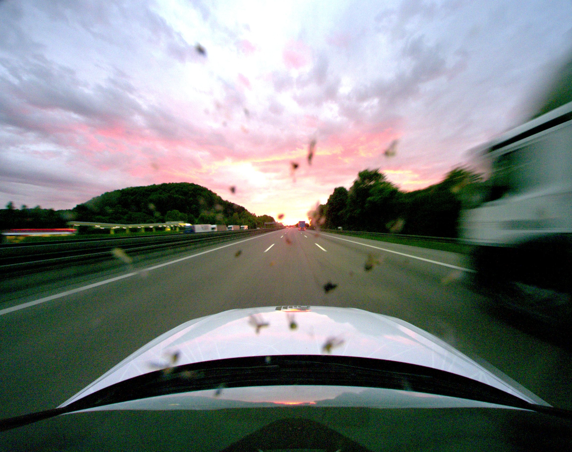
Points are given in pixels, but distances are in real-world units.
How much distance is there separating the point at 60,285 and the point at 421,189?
32.6 metres

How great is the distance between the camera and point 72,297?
4.86m

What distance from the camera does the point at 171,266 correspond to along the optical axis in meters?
8.76

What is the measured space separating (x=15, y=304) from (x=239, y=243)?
1629 cm

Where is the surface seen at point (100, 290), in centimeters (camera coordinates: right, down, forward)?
(-479, 164, 542)

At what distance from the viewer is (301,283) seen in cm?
585

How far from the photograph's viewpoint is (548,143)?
2.81 meters

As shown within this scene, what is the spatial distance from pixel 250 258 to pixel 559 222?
9.60m

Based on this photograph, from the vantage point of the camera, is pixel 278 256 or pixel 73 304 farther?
pixel 278 256

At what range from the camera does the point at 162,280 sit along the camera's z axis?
6.36 metres

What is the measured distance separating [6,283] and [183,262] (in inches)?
191

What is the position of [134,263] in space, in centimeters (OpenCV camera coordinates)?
(-691, 170, 949)

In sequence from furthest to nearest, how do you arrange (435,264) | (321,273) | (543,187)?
(435,264)
(321,273)
(543,187)

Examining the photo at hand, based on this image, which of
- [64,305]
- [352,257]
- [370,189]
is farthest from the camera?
[370,189]

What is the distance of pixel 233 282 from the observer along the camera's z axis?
598cm

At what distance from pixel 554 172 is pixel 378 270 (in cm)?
536

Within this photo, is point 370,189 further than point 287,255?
Yes

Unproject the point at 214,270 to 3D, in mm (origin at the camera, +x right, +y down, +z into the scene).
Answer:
(-2718, 1634, 7685)

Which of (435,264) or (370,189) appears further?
(370,189)

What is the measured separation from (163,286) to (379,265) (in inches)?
290

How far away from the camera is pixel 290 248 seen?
1527 centimetres

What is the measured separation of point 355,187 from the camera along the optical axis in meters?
42.5

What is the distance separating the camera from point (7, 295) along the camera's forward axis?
16.6 feet
